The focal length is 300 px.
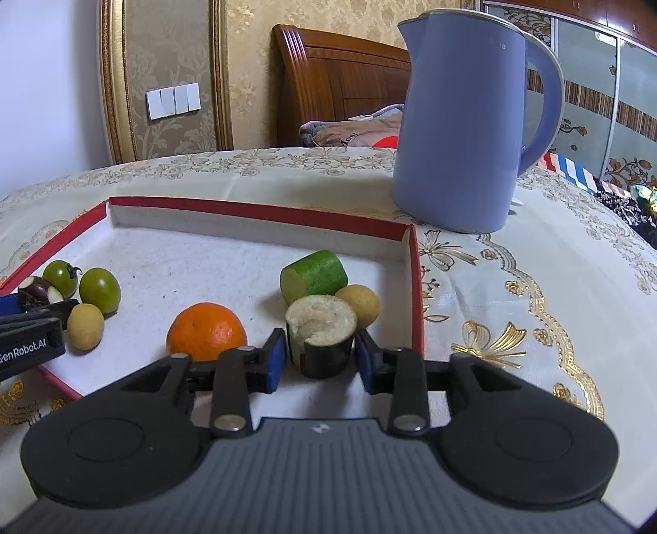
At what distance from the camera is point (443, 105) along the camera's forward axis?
0.251m

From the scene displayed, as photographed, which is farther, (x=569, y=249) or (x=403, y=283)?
(x=569, y=249)

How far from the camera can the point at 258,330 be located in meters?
0.183

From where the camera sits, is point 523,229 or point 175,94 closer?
point 523,229

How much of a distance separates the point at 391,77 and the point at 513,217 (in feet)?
4.535

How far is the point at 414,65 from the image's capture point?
0.871 ft

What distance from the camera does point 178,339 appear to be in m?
0.135

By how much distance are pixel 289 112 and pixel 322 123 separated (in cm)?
13.1

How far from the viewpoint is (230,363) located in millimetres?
85

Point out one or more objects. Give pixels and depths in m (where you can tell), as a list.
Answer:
- small tan round fruit [359, 306]
- shallow red-rimmed white cardboard tray [263, 214]: 0.251 m
- green cucumber chunk [314, 273]: 0.179 m
- round orange mandarin [206, 332]: 0.136 m
- patterned tablecloth [513, 288]: 0.216 m
- lavender plastic kettle [464, 123]: 0.248 m

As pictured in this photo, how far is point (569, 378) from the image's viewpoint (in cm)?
14.0

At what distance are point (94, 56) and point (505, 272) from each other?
1.074 meters

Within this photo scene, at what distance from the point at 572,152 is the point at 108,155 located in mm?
3687

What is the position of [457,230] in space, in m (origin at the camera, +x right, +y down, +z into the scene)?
(0.142, -0.030, 0.291)

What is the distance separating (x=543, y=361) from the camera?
0.155 m

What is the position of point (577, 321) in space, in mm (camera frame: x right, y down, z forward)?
(212, 50, 181)

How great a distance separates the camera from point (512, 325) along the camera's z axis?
18.3 centimetres

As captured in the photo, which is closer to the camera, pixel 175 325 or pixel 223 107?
pixel 175 325
